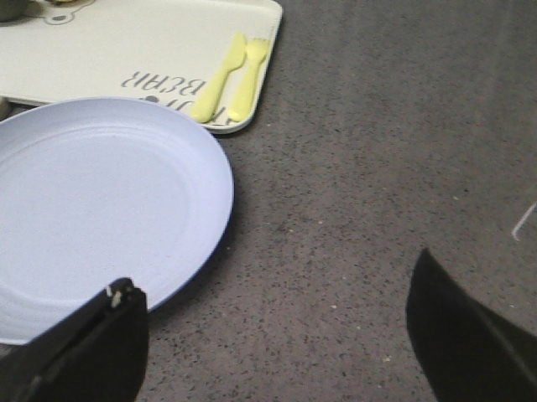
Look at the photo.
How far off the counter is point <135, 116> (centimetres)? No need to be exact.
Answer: 2 cm.
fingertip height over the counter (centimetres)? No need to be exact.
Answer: 16 cm.
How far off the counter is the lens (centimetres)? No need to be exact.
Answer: 27 cm.
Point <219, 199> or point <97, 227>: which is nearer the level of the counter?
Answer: Point <97, 227>.
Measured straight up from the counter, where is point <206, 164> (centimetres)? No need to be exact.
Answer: 2 cm.
